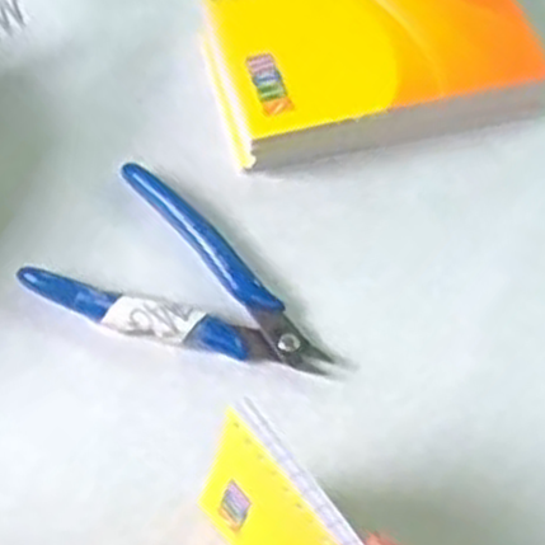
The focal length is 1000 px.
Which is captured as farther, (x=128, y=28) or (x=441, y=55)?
(x=128, y=28)

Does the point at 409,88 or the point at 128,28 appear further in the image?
the point at 128,28

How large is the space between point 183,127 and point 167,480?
159 mm

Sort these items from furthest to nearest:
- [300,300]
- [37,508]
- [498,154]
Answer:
[498,154]
[300,300]
[37,508]

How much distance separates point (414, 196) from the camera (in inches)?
17.12

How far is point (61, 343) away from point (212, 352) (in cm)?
6.1

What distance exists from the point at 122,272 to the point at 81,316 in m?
0.03

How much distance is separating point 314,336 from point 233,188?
7.7 centimetres

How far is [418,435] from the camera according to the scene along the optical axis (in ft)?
1.26

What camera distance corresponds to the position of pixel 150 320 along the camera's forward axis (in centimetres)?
38.9

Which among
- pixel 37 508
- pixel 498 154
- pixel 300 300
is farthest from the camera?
pixel 498 154

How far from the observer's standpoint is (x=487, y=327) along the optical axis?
40.9cm

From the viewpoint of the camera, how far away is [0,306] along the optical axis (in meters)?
0.40

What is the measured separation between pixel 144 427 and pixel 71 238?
0.284 feet

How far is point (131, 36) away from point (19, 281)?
13.8 cm

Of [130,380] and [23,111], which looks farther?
[23,111]

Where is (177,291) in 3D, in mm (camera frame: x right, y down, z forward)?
(-38, 8, 401)

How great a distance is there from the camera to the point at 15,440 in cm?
37.6

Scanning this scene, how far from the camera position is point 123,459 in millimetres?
376

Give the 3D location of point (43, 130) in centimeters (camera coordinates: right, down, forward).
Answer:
(-9.8, -6.1, 43.3)

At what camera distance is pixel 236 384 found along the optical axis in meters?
0.39

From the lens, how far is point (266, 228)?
1.388 feet

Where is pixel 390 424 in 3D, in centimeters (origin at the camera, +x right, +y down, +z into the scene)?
(4.6, 5.9, 38.6)
